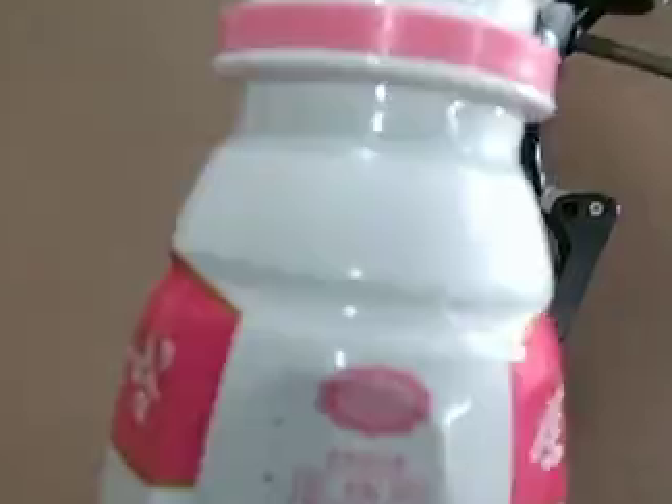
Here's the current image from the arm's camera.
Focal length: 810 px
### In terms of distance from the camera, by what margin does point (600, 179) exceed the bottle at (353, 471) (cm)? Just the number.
34.8

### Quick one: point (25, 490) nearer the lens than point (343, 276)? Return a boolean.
false

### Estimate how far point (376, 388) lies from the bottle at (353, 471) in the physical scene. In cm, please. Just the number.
0.9

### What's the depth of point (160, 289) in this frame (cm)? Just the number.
9.4

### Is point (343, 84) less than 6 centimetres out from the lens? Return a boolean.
false

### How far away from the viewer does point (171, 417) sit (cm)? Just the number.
8.6

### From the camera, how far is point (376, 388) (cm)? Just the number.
8.2

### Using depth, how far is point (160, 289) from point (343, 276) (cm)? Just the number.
2.3

